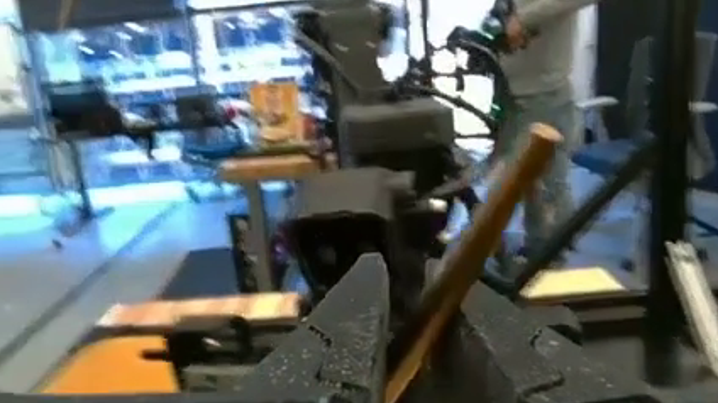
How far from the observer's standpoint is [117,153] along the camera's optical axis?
4266 mm

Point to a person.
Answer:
(541, 4)

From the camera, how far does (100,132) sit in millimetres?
3947

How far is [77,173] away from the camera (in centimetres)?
421.5

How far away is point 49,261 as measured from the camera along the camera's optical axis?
3497 millimetres

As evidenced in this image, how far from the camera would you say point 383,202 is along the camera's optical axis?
237 mm

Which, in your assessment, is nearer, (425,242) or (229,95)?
(425,242)

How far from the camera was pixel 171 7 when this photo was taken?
4031 mm

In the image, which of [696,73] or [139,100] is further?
[139,100]

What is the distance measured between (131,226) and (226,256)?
121.0cm

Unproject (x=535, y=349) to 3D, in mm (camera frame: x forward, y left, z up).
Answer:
(68, -22, -18)

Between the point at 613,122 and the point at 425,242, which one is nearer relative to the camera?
the point at 425,242

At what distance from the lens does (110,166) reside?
4295 millimetres

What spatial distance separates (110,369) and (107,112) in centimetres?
380.7

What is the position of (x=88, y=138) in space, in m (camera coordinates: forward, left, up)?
(4.048, 2.012, 0.474)

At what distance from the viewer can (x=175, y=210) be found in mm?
4296

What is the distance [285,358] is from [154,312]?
2.734ft

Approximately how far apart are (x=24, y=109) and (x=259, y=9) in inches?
76.40
